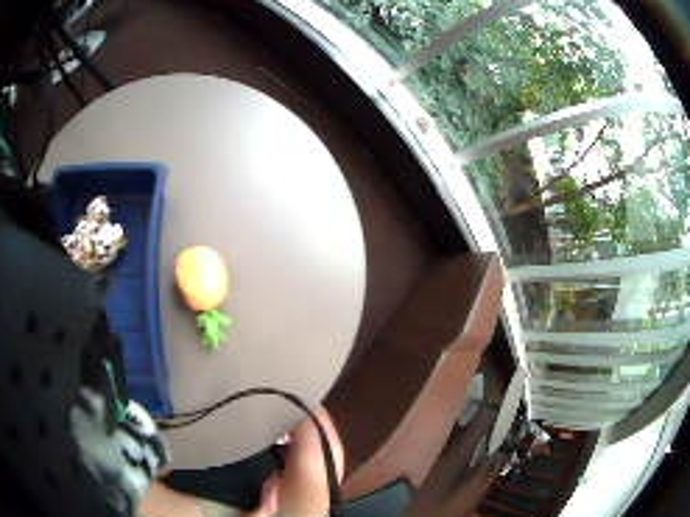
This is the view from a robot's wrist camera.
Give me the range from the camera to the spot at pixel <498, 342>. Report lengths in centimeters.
209.0 cm.
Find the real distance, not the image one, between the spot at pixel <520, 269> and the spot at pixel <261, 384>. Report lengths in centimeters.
roughly 209.2 cm
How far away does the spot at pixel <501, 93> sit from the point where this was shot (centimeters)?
Depth: 79.8 cm.
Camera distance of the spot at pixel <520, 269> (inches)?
Depth: 60.5 in.
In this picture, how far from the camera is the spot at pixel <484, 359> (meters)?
Looks like 2.069 m.
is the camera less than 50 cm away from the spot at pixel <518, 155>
no
